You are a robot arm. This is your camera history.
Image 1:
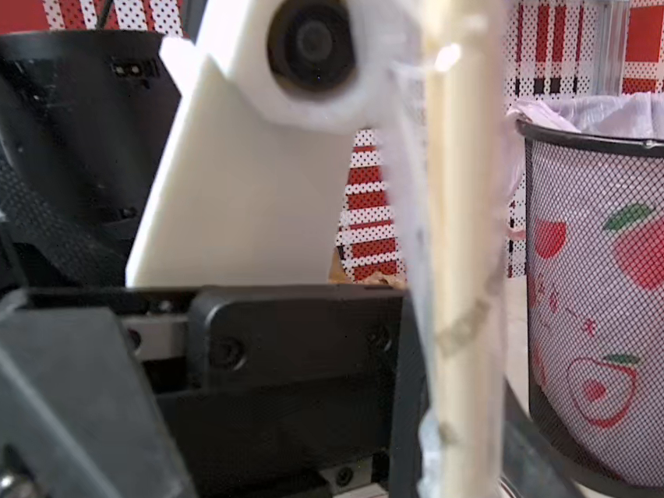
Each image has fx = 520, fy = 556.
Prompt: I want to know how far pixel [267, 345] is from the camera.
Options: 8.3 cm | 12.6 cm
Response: 12.6 cm

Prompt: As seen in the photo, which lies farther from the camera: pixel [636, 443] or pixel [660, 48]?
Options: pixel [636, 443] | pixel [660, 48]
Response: pixel [660, 48]

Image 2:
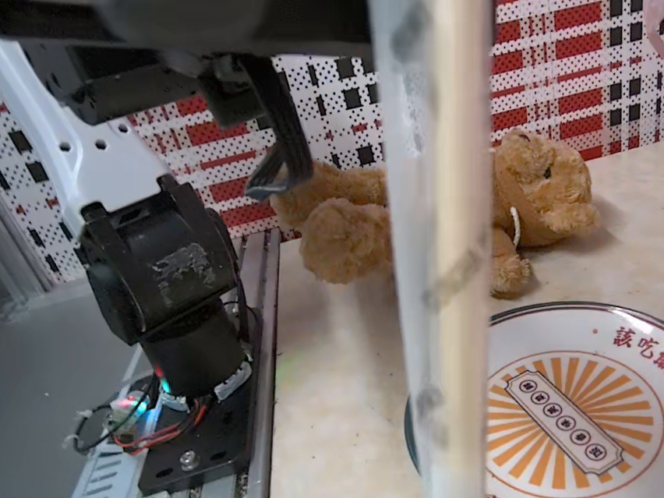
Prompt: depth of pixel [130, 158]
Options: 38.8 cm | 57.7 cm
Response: 38.8 cm

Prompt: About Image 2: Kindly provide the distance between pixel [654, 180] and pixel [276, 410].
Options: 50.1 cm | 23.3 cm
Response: 50.1 cm

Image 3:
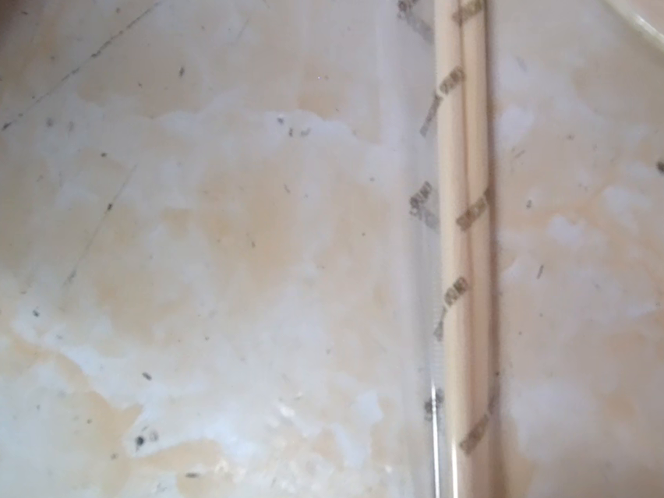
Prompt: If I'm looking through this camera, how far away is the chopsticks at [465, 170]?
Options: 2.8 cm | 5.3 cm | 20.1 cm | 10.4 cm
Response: 10.4 cm

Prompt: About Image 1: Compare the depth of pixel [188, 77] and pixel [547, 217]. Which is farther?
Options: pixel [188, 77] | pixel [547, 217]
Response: pixel [547, 217]

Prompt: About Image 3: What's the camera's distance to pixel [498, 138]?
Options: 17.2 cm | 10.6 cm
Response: 10.6 cm

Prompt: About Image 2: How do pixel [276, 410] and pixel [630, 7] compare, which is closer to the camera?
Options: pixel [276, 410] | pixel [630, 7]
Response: pixel [276, 410]

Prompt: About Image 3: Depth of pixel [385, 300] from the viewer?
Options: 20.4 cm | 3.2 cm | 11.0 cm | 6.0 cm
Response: 11.0 cm

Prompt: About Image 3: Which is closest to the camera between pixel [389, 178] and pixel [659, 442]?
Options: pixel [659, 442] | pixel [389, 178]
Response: pixel [659, 442]

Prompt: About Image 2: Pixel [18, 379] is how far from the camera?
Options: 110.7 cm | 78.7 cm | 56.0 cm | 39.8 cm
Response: 56.0 cm

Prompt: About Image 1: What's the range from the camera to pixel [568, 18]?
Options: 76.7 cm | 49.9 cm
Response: 76.7 cm

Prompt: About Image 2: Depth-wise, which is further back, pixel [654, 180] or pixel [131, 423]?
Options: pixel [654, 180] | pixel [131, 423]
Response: pixel [654, 180]

